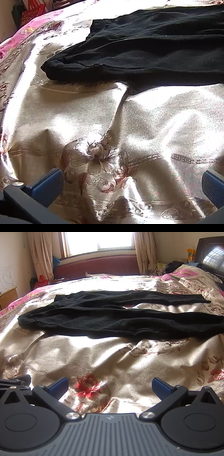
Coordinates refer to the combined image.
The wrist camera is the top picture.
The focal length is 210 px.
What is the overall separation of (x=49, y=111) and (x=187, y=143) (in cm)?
23.6

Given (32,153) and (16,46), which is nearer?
(32,153)

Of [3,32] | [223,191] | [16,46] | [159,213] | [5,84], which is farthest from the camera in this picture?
[3,32]

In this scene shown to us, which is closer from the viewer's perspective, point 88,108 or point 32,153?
point 32,153

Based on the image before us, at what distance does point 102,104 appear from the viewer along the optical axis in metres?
0.30

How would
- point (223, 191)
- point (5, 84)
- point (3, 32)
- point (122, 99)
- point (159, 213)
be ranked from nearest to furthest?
point (223, 191)
point (159, 213)
point (122, 99)
point (5, 84)
point (3, 32)

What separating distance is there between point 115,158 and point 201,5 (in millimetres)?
640

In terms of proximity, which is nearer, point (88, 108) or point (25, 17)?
point (88, 108)

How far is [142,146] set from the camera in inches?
8.45

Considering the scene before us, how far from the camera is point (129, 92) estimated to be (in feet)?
1.02

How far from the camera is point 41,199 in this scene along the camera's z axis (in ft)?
0.36

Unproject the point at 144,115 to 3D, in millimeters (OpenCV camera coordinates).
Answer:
(39, 4, 257)

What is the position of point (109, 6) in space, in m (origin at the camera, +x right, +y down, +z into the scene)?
(-0.021, -0.492, 0.903)

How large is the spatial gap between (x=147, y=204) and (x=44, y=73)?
0.38m

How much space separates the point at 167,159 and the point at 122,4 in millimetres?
853

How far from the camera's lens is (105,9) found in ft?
2.80

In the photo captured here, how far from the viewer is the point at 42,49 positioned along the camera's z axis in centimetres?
59.7

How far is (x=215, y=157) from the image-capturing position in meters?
0.17

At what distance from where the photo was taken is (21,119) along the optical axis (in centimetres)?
34.8

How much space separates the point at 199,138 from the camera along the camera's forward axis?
19.5cm

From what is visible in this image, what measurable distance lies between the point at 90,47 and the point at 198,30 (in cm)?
25.0

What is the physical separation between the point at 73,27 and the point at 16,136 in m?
0.56

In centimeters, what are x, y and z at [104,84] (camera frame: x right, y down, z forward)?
(-1.2, -4.5, 34.3)
